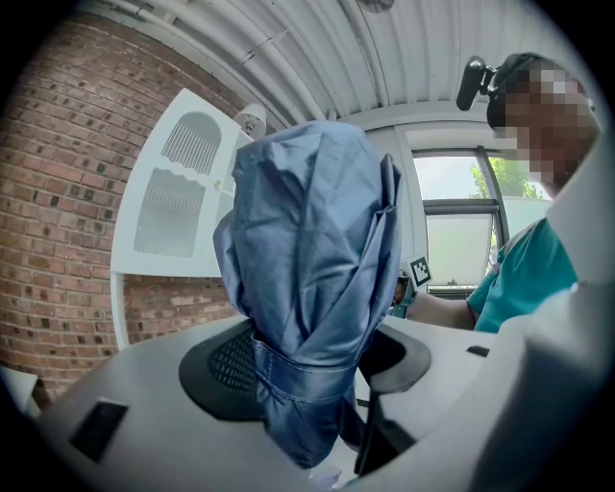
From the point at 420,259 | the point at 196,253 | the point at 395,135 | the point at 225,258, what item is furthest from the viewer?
the point at 395,135

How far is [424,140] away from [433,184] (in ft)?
1.553

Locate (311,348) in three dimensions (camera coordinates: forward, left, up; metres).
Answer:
(0.074, -0.003, -0.060)

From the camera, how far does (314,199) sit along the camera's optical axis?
0.072 m

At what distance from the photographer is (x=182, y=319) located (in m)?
0.559

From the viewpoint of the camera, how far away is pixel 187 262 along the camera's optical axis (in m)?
0.373

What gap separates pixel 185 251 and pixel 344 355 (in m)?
0.497

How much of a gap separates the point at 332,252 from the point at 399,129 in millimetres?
1792

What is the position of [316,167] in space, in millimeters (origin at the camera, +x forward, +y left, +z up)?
(71, -6, 41)

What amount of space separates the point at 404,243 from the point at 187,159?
53.12 inches

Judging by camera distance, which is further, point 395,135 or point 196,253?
point 395,135

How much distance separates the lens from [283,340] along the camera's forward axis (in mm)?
77

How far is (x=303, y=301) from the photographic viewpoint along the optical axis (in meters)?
0.075

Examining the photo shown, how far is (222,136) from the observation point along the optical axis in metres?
0.443

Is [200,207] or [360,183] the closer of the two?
[360,183]

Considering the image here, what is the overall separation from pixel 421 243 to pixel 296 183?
1.226 metres

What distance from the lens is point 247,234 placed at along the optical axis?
81 millimetres

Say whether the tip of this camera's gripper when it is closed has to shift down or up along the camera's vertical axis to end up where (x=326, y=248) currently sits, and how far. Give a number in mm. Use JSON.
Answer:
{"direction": "up", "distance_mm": 52}

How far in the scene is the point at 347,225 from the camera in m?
0.073

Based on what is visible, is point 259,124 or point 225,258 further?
point 259,124

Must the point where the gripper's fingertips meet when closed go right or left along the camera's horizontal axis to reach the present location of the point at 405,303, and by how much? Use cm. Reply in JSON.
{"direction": "right", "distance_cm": 19.0}

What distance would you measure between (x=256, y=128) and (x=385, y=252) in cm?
103.1

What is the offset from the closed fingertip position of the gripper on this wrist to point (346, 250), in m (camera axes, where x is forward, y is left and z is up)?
(-0.037, -0.013, 0.051)

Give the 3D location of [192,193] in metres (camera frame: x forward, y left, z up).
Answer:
(0.383, 0.364, 0.167)

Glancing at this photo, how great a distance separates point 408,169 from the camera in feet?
3.356

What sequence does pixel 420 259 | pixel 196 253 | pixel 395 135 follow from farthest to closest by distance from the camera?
pixel 395 135 > pixel 196 253 > pixel 420 259

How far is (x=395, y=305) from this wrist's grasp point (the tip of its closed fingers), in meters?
0.243
